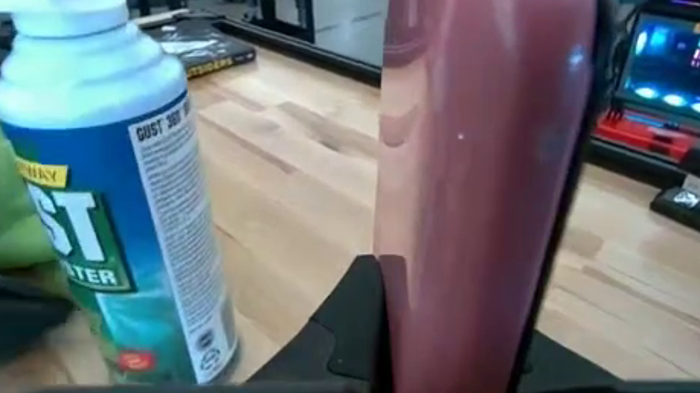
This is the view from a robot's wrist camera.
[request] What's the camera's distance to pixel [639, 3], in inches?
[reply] Looks like 89 in.
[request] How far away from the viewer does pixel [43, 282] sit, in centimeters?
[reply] Its depth is about 32 cm.
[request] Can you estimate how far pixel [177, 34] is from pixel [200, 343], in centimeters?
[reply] They're about 60 cm apart.
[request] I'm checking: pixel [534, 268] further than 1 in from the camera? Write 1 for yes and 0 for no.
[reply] 1
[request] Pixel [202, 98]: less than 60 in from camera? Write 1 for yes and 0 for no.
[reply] 1
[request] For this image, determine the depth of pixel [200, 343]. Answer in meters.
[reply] It's about 0.22 m away.
